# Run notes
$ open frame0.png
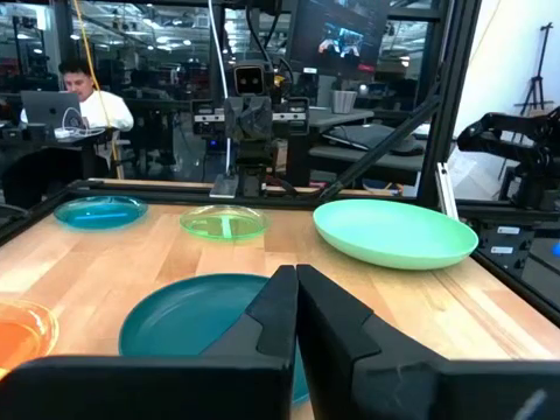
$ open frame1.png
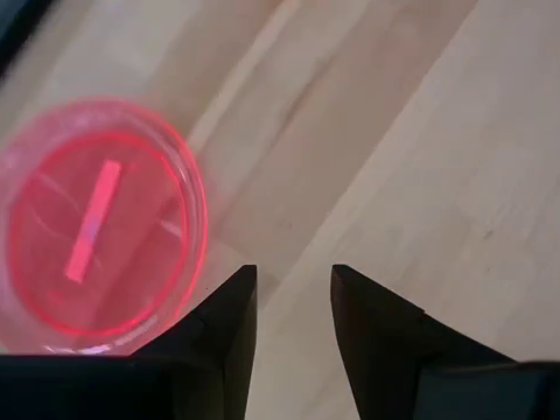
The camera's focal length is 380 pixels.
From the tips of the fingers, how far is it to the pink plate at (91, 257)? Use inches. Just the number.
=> 6.3
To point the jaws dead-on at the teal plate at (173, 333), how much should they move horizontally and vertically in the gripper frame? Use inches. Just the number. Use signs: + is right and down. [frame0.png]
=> [-3.7, +7.3]
